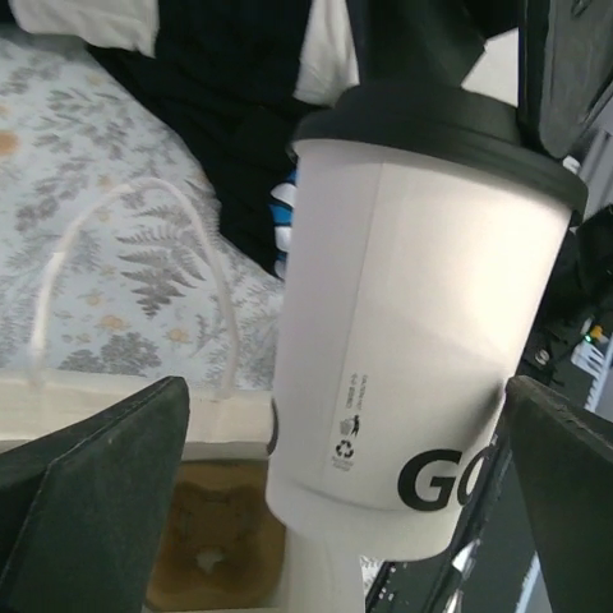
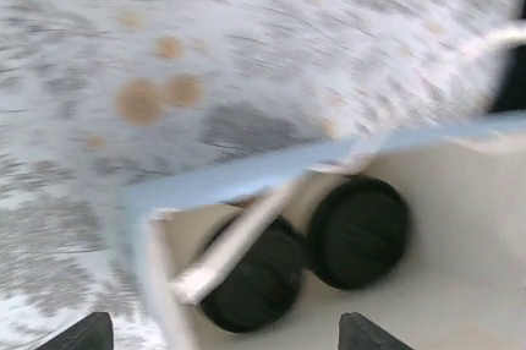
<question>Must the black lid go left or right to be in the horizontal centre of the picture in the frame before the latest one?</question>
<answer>Left.</answer>
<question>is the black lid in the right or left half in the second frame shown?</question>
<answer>Right.</answer>
